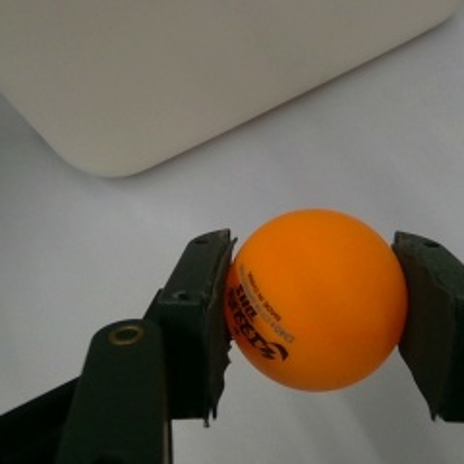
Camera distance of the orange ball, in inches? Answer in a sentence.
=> The camera is 3.1 inches from the orange ball.
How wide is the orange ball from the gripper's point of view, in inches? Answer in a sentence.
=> I'd put it at 1.4 inches.
